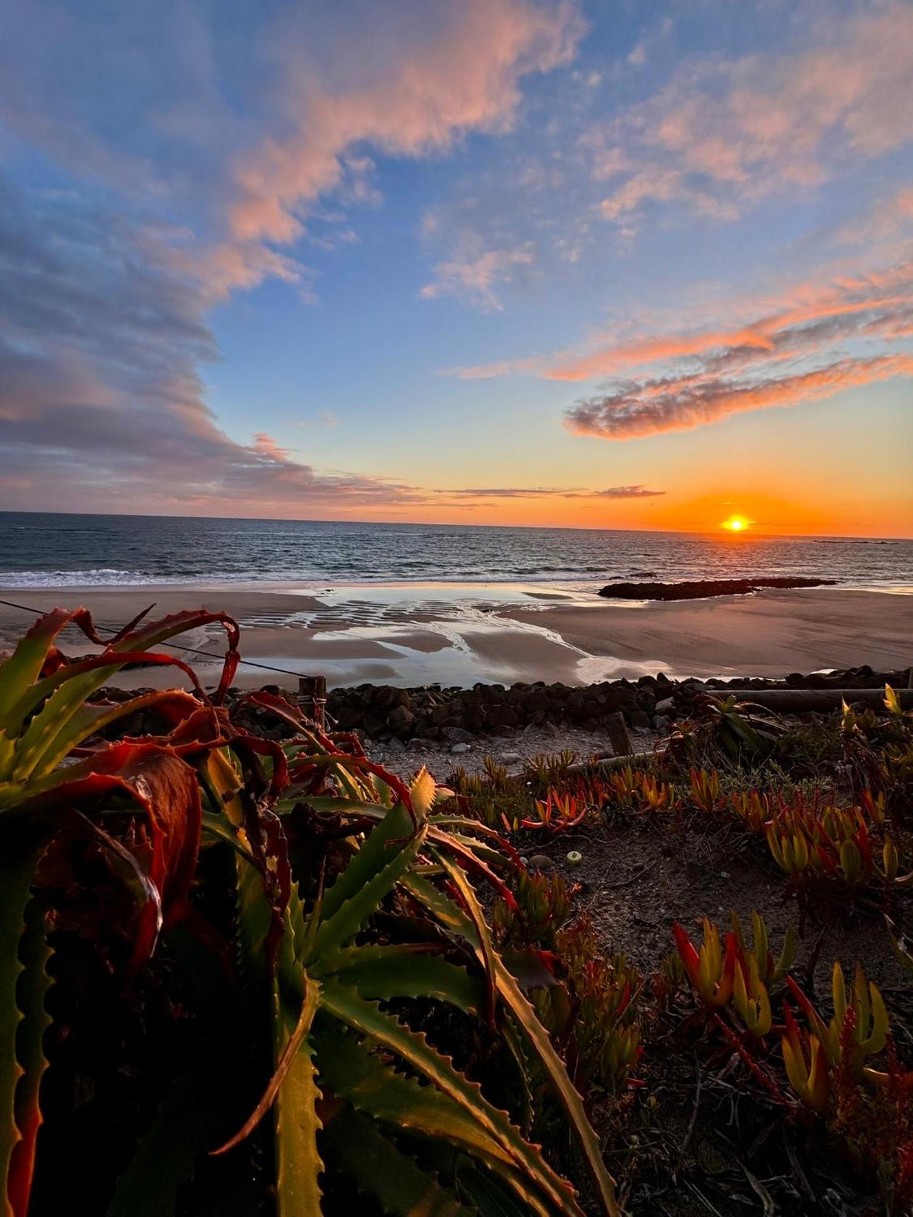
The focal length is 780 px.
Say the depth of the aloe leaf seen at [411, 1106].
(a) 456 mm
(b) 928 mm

b

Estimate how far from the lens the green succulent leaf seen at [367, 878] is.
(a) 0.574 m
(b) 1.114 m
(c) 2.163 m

b

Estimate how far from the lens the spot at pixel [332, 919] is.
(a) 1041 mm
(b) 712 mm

a

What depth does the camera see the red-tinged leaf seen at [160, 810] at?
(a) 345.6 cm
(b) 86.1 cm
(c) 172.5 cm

b

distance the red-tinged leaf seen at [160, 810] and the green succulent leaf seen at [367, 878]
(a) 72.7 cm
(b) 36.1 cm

b

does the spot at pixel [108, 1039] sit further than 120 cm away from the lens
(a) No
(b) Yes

a

